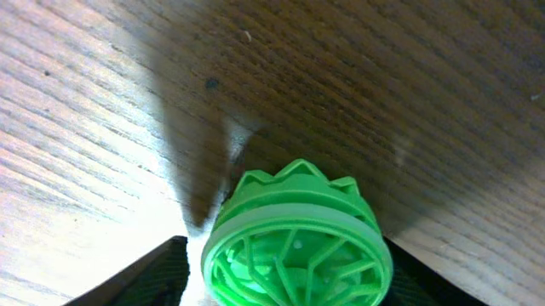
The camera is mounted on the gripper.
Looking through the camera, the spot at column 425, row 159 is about 81 millimetres away.
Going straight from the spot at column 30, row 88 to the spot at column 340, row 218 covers 90 millimetres.
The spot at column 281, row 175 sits 74 millimetres from the camera.
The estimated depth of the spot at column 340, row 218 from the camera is 65 millimetres.
